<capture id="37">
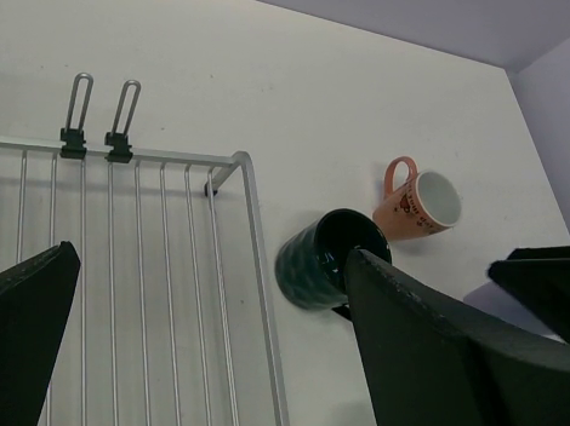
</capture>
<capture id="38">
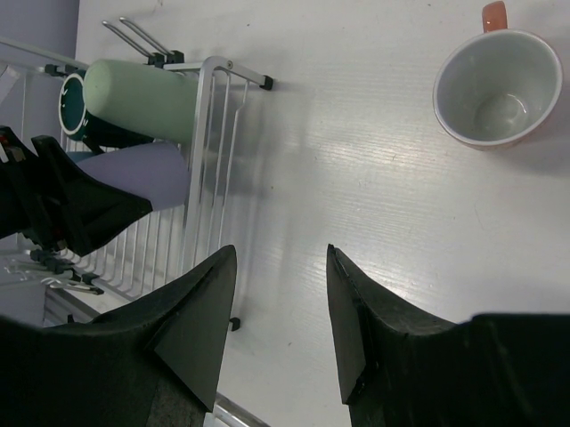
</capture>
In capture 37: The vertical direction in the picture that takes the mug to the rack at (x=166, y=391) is down.
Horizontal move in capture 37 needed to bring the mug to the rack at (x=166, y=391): left.
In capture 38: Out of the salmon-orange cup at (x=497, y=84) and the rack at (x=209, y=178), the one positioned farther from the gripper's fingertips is the rack.
